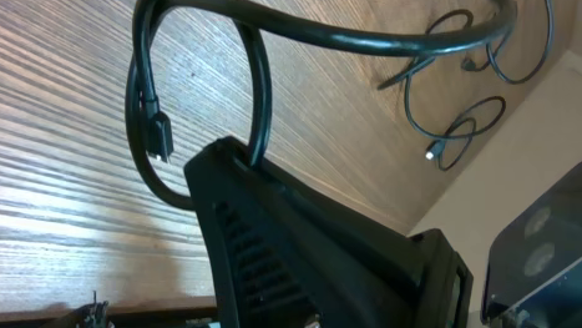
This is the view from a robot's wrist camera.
1. Find which of pixel (163,106) and pixel (517,119) lies farther from the camera. Answer in a sentence.
That's pixel (517,119).
2. Find which of pixel (461,15) and pixel (4,126) lies farther from the camera. Answer in a sentence.
That's pixel (461,15).
3. Find which of pixel (501,168) and pixel (322,324) lies farther from the camera. Answer in a sentence.
That's pixel (501,168).
4. how far away is pixel (52,265) from the camera in this shot
Tell me briefly.
Close to 0.330 metres.
5. What distance is there between pixel (517,119) and pixel (322,324)? Tell me briefly.
Just about 0.897 metres.
